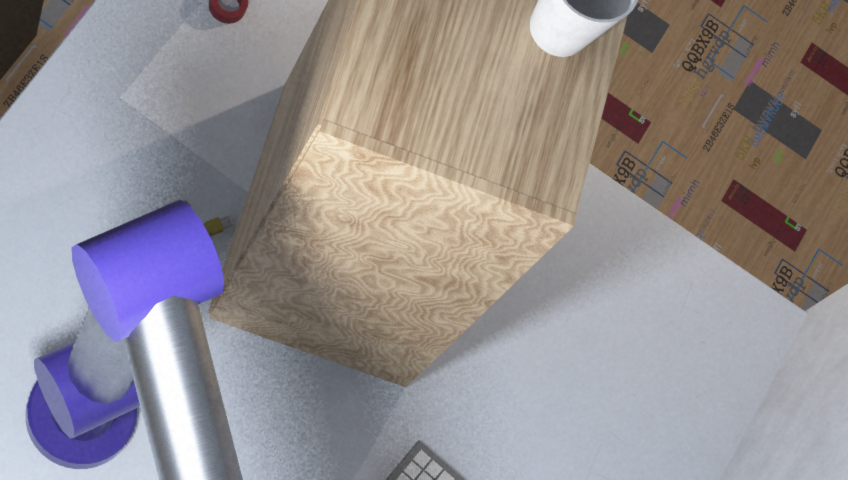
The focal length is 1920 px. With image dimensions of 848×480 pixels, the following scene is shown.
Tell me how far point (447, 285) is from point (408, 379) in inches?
13.08

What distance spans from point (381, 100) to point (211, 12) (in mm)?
713

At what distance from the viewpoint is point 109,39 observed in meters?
2.424

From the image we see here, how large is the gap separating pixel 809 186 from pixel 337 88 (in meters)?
1.850

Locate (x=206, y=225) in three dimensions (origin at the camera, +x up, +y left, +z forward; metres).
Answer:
(0.018, 0.268, 2.365)

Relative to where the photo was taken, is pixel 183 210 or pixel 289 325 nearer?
pixel 183 210

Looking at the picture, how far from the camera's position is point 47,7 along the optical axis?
10.470 feet

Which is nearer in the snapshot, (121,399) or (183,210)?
(183,210)

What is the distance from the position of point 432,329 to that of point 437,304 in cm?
7.9

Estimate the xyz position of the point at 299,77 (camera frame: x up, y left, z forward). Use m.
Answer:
(0.190, 0.145, 2.243)

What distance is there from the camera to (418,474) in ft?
7.658

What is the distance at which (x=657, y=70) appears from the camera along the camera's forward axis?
3475mm

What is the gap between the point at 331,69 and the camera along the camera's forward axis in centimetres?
185.7

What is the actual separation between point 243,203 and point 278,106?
132 mm

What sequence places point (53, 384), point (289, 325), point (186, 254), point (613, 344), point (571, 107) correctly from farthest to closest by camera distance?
point (613, 344)
point (289, 325)
point (53, 384)
point (571, 107)
point (186, 254)

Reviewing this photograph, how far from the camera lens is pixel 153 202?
2.369 m

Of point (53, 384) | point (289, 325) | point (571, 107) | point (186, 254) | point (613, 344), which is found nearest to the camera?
point (186, 254)

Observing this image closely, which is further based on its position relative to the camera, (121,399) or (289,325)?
(289,325)

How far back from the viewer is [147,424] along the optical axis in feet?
5.654

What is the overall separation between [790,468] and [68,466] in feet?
2.734

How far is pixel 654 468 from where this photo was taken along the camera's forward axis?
2437mm

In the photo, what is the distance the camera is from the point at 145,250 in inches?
66.97

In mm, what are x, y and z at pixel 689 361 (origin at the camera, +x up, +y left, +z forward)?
(-158, -345, 2499)
